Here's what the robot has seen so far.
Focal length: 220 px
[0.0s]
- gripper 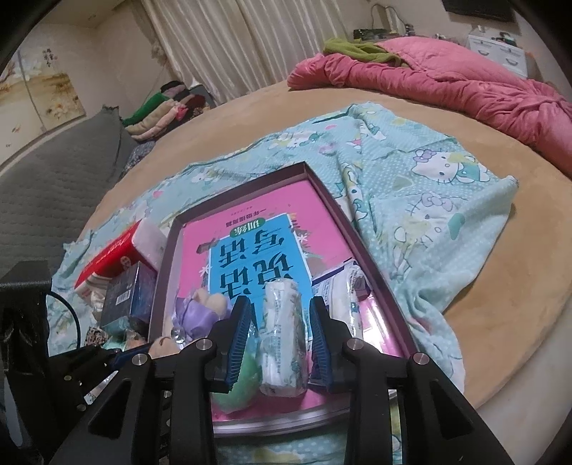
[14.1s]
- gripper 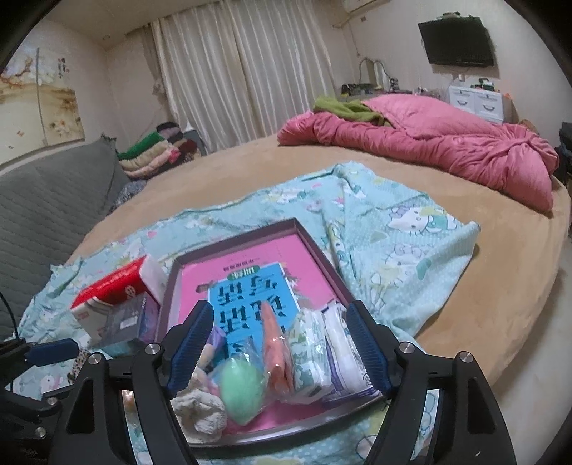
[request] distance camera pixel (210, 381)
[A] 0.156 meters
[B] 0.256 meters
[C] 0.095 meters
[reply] A
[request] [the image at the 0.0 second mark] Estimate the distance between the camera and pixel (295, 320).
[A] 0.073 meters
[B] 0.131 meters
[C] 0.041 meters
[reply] B
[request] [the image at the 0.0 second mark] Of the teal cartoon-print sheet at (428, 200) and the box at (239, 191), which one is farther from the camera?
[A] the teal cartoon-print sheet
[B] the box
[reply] B
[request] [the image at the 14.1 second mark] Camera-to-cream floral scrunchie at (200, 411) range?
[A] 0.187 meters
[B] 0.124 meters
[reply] B
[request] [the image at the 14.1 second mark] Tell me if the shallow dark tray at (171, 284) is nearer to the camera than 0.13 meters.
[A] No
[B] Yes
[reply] A
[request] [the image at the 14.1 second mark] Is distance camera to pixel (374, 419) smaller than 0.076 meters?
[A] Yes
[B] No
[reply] B
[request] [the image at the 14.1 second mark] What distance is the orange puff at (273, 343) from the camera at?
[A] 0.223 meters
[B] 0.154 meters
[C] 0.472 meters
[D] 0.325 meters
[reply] B
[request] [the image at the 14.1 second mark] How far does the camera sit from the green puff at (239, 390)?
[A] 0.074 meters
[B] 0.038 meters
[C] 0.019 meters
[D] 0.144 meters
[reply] D
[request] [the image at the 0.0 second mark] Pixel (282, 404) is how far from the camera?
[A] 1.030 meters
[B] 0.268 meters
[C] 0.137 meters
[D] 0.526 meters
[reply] C
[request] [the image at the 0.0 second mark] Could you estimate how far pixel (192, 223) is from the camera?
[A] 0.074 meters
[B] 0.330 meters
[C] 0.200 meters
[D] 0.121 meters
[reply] B
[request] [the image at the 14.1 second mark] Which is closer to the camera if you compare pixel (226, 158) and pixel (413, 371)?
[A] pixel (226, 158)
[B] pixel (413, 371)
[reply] B
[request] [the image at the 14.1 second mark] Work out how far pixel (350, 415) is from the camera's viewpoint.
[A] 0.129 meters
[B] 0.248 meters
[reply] A
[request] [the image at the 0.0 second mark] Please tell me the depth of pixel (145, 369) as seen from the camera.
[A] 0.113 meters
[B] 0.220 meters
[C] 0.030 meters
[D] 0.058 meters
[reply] D
